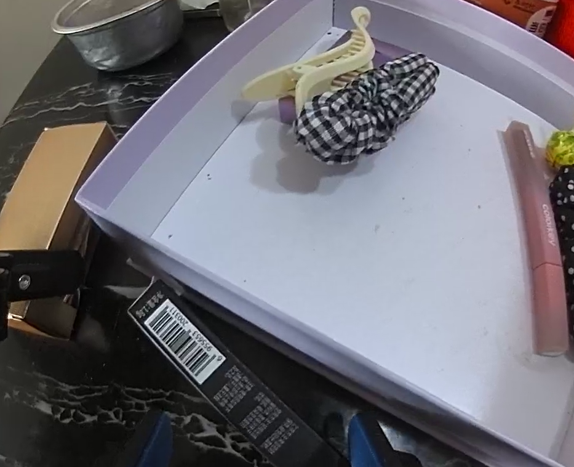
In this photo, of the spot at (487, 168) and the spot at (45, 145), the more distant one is the spot at (487, 168).
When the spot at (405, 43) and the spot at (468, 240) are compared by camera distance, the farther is the spot at (405, 43).
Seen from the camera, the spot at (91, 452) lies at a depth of 12.6 cm.
